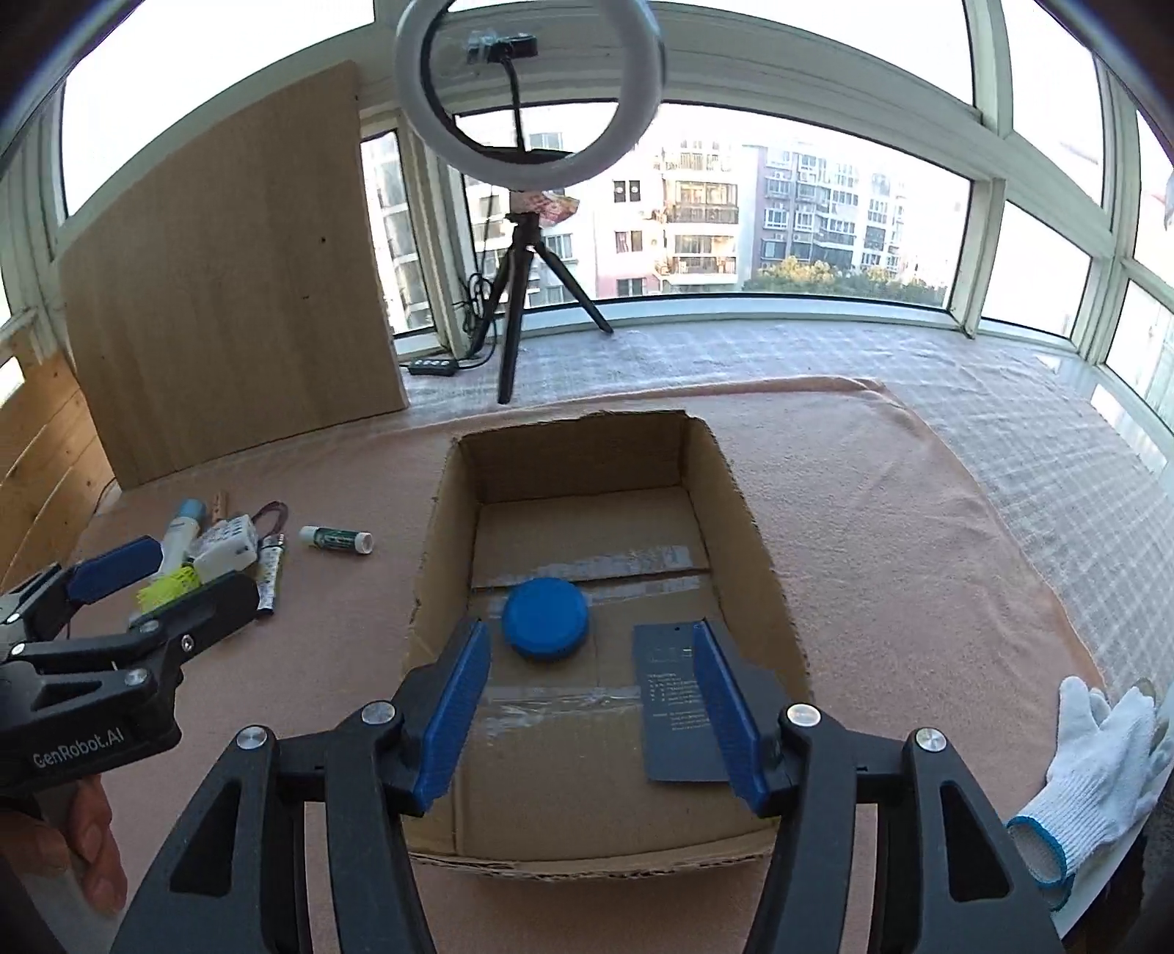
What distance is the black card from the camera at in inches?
Estimated at 8.6 inches.

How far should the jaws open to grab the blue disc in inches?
1.9 inches wide.

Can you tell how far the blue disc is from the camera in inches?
Maybe 9.7 inches.

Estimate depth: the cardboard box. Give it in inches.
That's 9.2 inches.

